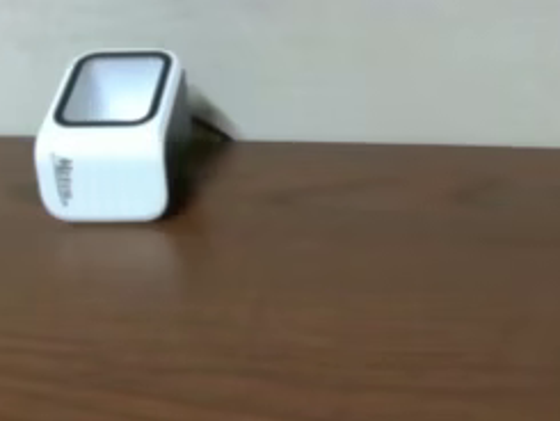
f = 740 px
depth of the spot at pixel (x=542, y=282): 0.42 m
the spot at pixel (x=440, y=344) or the spot at pixel (x=28, y=168) farther away: The spot at pixel (x=28, y=168)
depth reading for the spot at pixel (x=318, y=92): 0.61 m
